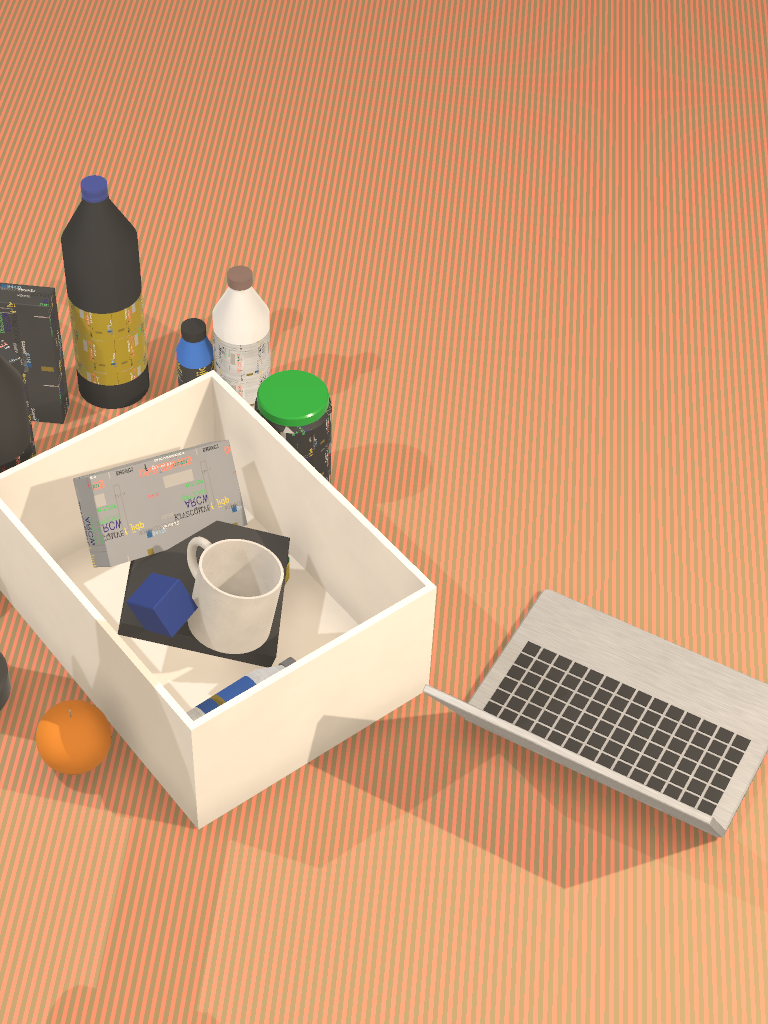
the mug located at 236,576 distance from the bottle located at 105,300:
40 cm
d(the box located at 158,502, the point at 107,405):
32 cm
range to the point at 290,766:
194 cm
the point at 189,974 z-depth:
179 cm
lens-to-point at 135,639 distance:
206 cm
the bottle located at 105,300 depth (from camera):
218 cm
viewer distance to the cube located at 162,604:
190 cm
